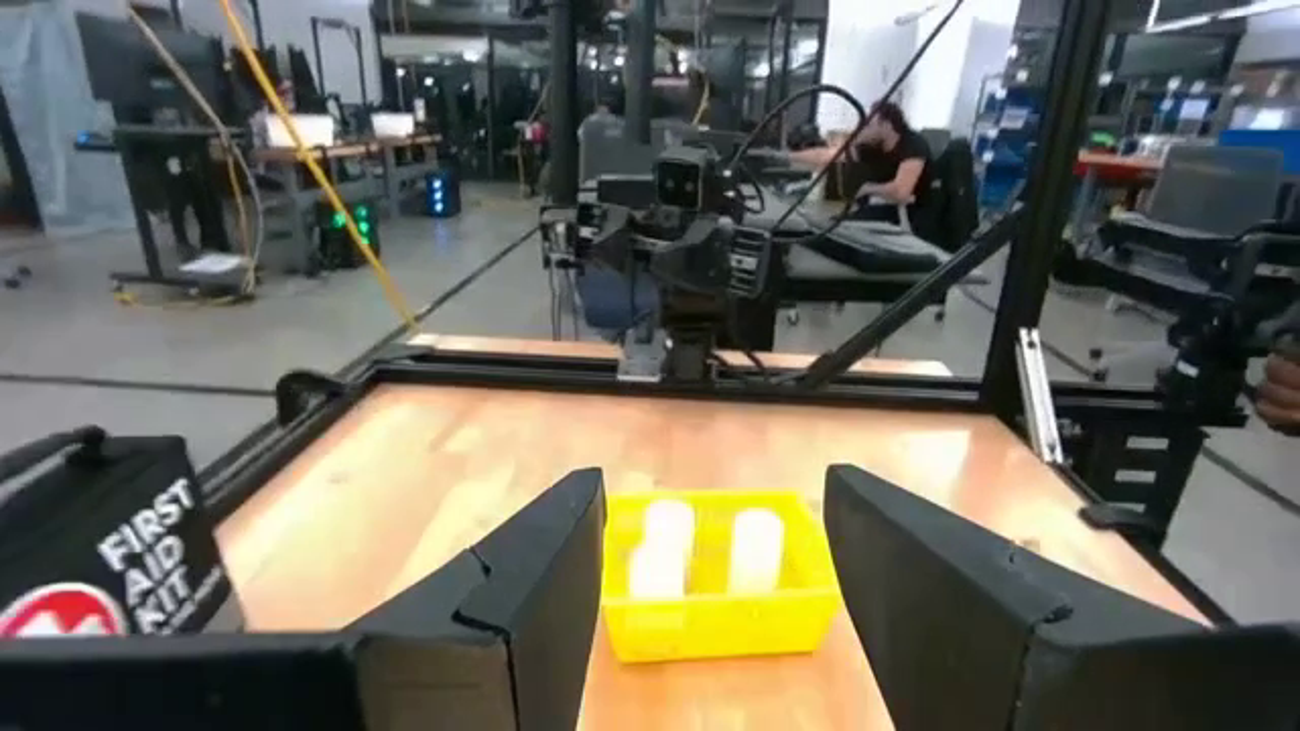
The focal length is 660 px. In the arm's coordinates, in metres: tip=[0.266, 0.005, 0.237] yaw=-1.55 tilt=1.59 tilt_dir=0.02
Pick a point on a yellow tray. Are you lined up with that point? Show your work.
Yellow tray: at (716, 614)
Spot straight below the gripper: below the image
Error right in the image ≈ 0.029 m
Error up in the image ≈ 0.207 m
Image right, in the arm's axes = (cos(yaw), sin(yaw)) = (cos(-1.55), sin(-1.55)) = (0.021, -1.000)
Image up, in the arm's axes = (-sin(yaw), cos(yaw)) = (1.000, 0.021)
Move = error right * image right + error up * image up = 0.029 * (0.021, -1.000) + 0.207 * (1.000, 0.021) = (0.208, -0.025) m
Goal = tip + move = (0.266, 0.005) + (0.208, -0.025) = (0.474, -0.020) m
Length of the move = sqrt(0.208^2 + (-0.025)^2) = 0.209 m
Lined up (within 0.02 m)? 0.209 >= 0.02, so no
